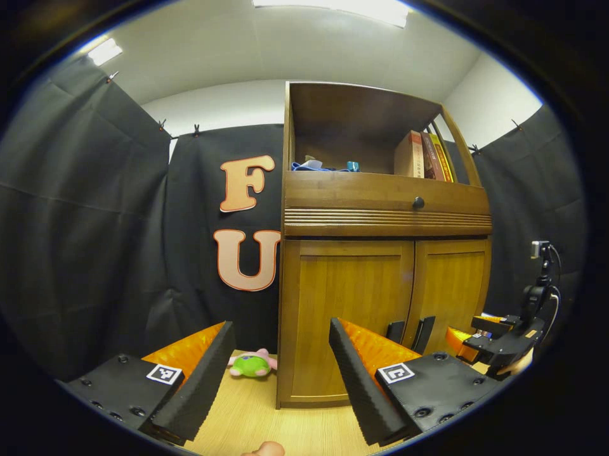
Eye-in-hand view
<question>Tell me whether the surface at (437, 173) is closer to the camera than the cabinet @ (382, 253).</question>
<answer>no</answer>
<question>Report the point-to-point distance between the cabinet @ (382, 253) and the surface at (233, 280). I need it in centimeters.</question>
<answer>75.9</answer>
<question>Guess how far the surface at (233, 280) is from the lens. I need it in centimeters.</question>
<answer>91.3</answer>
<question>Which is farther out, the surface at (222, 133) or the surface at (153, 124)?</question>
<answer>surface at (222, 133)</answer>
